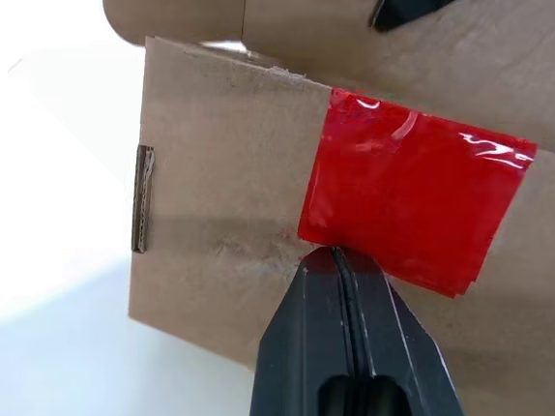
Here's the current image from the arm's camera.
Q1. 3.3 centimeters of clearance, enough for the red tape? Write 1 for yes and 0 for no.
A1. 0

